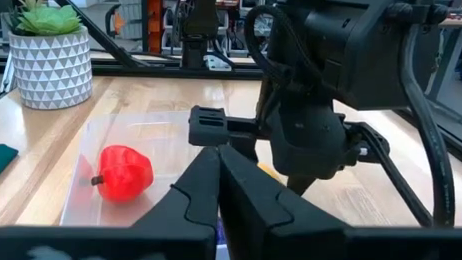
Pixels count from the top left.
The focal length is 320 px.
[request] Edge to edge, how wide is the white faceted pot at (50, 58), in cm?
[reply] I'd estimate 12.5cm.
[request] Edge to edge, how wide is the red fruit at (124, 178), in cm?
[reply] I'd estimate 5.7cm.
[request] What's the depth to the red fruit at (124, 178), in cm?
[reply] Somewhere near 32.7cm.
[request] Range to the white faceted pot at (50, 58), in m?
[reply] 0.529m, roughly.
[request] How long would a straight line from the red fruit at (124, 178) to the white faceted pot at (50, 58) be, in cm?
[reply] I'd say 29.7cm.
